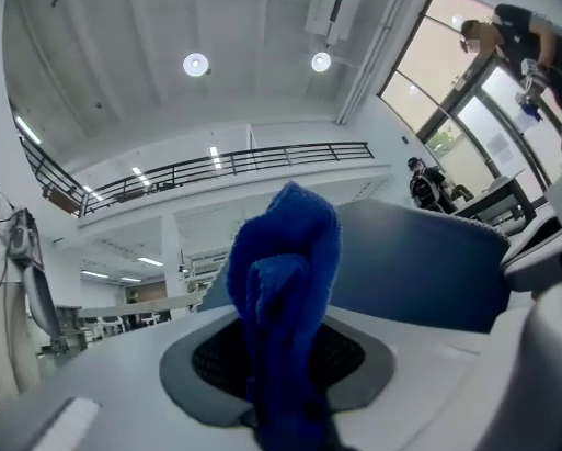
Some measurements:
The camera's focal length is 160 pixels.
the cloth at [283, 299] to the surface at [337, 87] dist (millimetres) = 6761
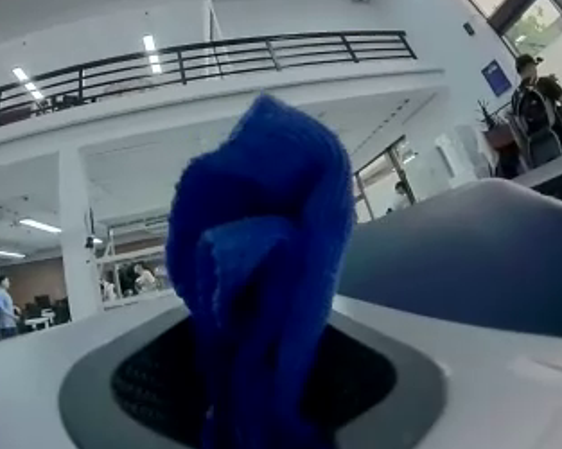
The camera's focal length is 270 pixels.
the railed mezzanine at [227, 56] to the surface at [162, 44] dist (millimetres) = 2629
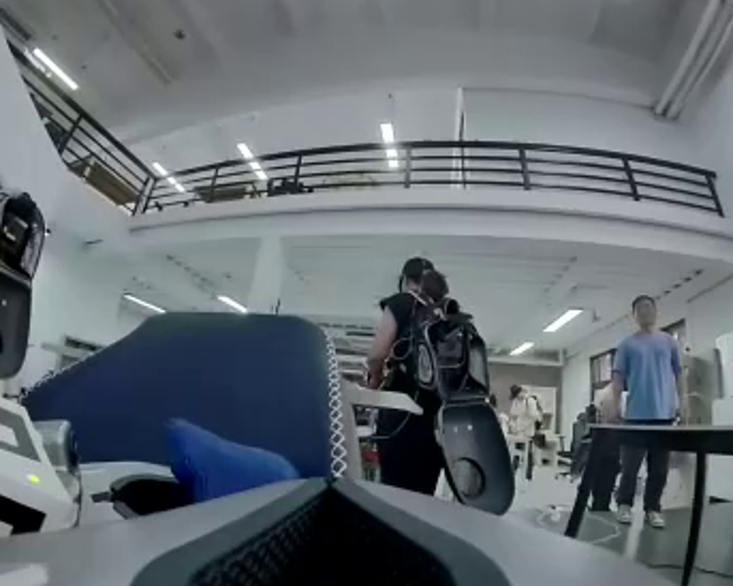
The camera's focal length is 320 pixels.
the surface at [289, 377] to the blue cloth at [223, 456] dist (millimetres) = 128
